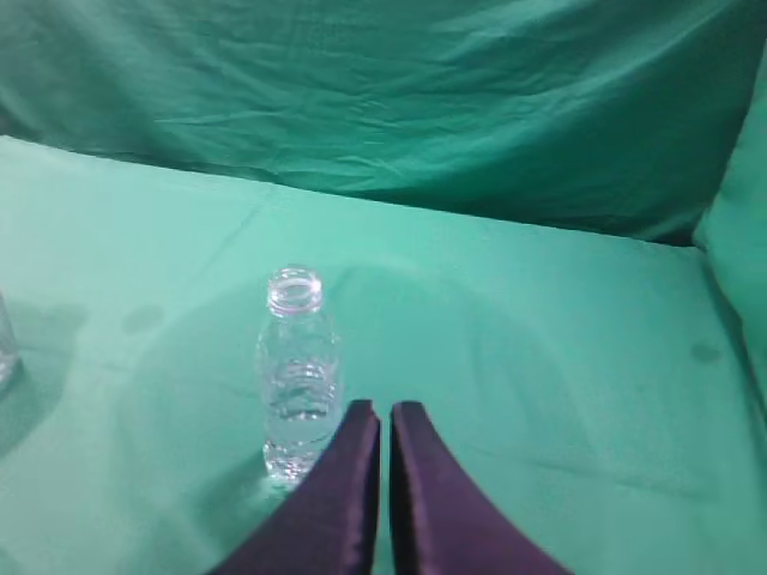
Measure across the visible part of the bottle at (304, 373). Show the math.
True size ≈ 4.9 cm
Opposite edges: (261, 377), (338, 371)
Apparent size = √((338 − 261)² + (377 − 371)²) = 77 px
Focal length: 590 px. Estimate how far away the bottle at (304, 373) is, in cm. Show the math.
Distance from the camera = focal length × true size / apparent size = 590 × 4.9 / 77 = 37.5 cm
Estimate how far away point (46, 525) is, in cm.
40.4
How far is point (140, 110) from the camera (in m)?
0.817
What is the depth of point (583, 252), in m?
0.667
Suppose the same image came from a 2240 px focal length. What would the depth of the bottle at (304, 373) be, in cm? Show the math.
Distance from the camera = focal length × true size / apparent size = 2240 × 4.9 / 77 = 142.5 cm
